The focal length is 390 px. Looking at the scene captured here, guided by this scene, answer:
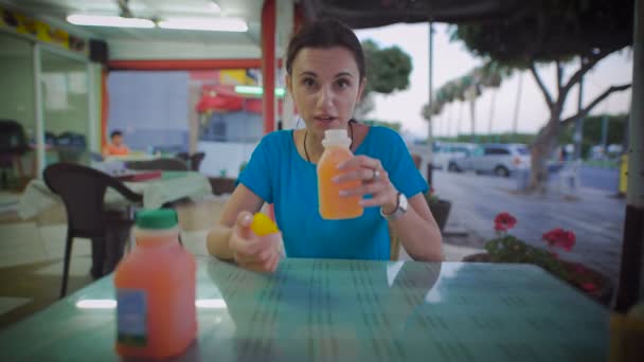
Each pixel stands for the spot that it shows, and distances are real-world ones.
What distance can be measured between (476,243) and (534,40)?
4.10 m

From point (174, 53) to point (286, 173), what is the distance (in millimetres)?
8961

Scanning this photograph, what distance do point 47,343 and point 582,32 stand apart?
7.38 metres

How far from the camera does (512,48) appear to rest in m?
6.93

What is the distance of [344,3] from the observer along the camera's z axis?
4590 millimetres

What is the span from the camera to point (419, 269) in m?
1.07

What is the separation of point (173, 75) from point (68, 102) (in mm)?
4934

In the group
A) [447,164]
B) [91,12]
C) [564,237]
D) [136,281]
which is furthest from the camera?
[447,164]

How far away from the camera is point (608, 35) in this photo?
5875 mm

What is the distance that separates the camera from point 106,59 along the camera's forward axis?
9047 mm

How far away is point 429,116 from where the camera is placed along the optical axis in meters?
4.29

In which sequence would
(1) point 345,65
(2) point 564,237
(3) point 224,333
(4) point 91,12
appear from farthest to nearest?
(4) point 91,12, (2) point 564,237, (1) point 345,65, (3) point 224,333

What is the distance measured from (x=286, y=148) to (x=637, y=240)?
1.71 m

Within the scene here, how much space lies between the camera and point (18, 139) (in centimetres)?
721

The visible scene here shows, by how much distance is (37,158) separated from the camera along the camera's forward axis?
733 centimetres

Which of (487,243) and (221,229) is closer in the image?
(221,229)

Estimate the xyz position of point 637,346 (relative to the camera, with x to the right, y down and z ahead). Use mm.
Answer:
(350, 184, 434)

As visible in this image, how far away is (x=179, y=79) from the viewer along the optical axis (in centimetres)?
1320

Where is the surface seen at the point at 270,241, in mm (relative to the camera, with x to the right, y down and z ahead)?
(-101, 120, 771)

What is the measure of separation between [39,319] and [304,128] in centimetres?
98

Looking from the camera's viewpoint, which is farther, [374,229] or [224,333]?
[374,229]

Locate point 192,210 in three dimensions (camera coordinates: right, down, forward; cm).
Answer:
(-219, 49, 660)
